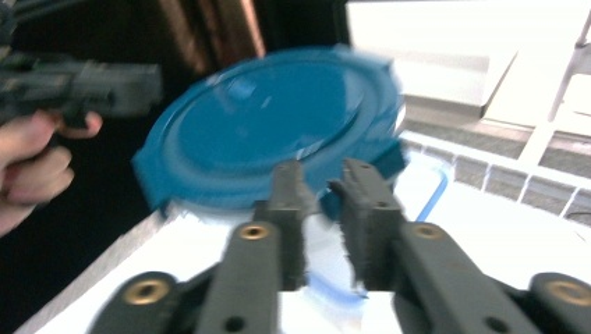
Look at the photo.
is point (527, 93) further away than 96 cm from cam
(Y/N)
Y
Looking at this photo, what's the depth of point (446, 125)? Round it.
Roughly 160 cm from the viewpoint.
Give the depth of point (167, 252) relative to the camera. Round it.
55 cm or so.
